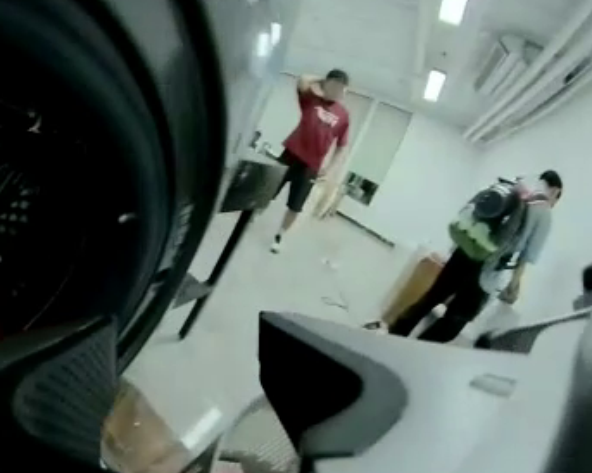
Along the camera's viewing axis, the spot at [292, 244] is 2.886 m out.
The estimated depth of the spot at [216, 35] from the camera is 0.115 m.
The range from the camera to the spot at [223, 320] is 1.363 m.
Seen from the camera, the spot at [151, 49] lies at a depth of 0.091 m.
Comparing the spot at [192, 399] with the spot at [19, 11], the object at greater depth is the spot at [192, 399].
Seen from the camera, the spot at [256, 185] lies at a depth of 0.714 m.
